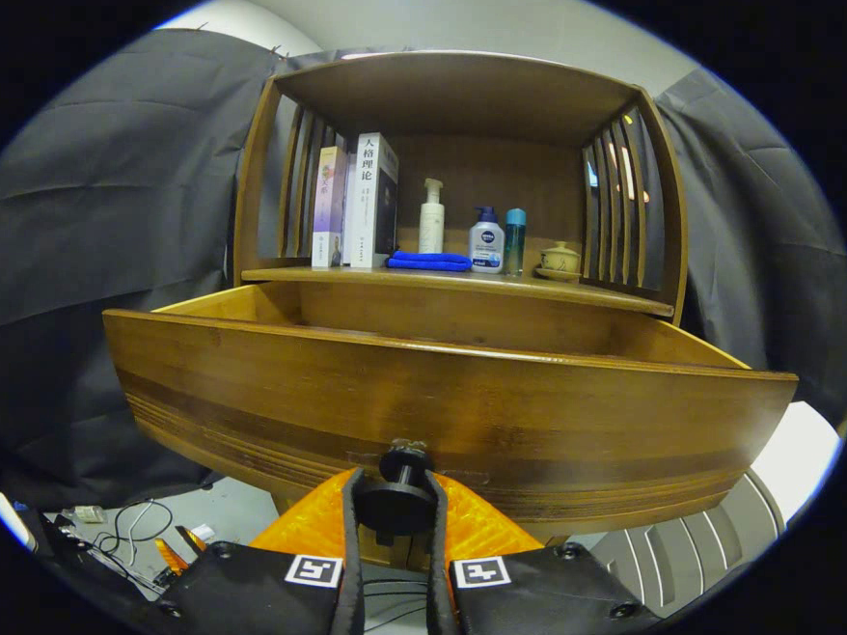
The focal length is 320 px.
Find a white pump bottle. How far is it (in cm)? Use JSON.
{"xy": [432, 217], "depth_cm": 50.4}
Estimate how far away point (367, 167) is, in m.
0.41
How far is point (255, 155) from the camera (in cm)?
30.8
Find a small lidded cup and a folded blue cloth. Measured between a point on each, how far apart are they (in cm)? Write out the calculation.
Small lidded cup: at (559, 261), depth ≈ 48.9 cm
Folded blue cloth: at (429, 262), depth ≈ 47.6 cm
Gap across the image ≈ 23.5 cm
Depth gap = 48.9 - 47.6 = 1.3 cm
Distance = sqrt(gap across the image^2 + depth gap^2) = sqrt(23.5^2 + 1.3^2) = 23.5 cm
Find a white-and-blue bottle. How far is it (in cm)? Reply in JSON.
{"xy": [486, 241], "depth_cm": 49.5}
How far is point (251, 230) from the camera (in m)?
0.36
